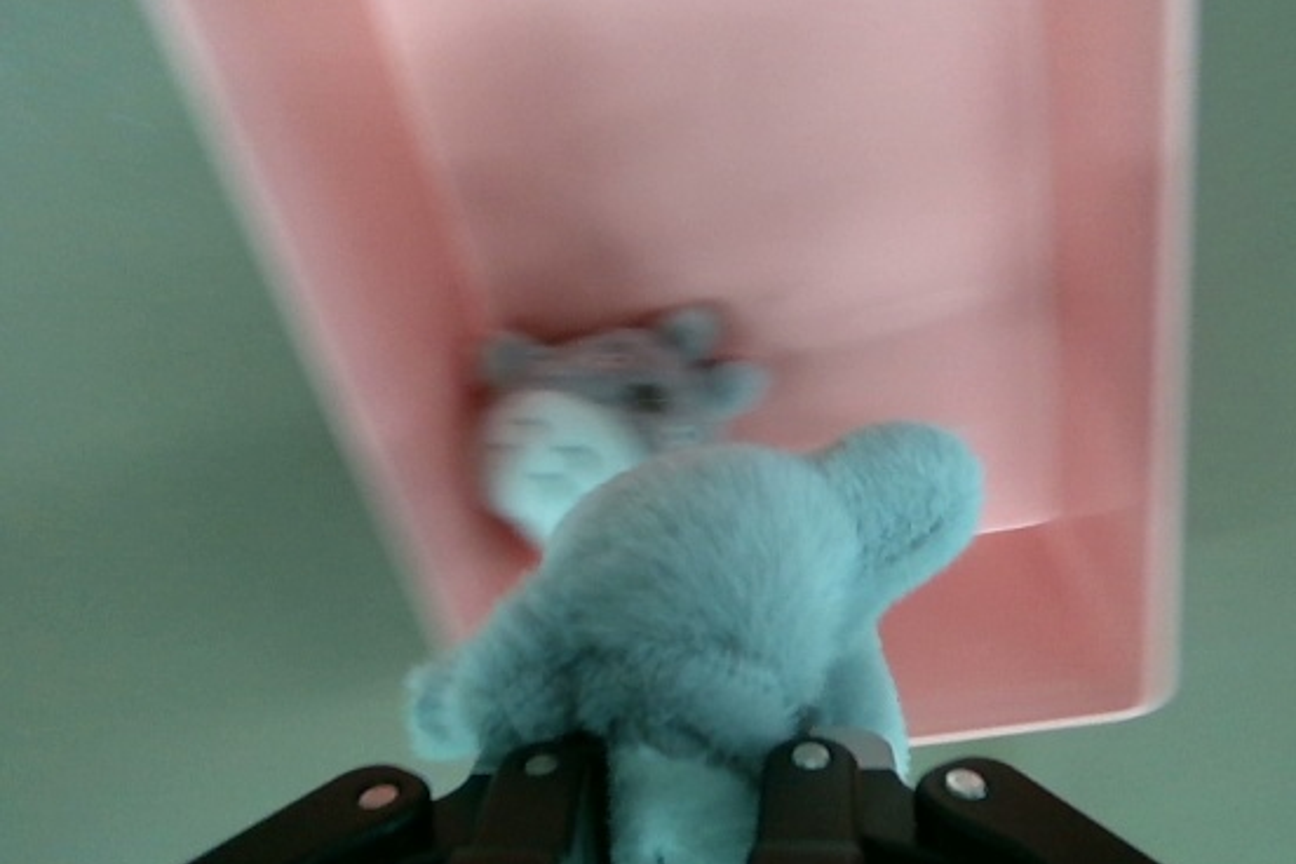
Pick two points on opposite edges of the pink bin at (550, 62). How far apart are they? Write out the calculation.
Actual span ≈ 25.0 cm
Edge pixels: (268, 262), (1184, 262)
Span in pixels = 1184 − 268 = 916 px
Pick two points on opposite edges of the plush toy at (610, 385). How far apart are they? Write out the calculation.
Actual span ≈ 10.2 cm
Edge pixels: (483, 464), (716, 320)
Span in pixels = √((716 − 483)² + (464 − 320)²) = 274 px
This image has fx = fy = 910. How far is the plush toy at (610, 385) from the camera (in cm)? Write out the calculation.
Depth = focal length × actual span / span in pixels = 910 × 10.2 / 274 = 33.9 cm
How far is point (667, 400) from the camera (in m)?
0.329
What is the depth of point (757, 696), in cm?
12.8
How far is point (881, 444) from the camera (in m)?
0.176
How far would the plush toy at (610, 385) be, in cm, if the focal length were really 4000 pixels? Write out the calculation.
Depth = focal length × actual span / span in pixels = 4000 × 10.2 / 274 = 148.9 cm
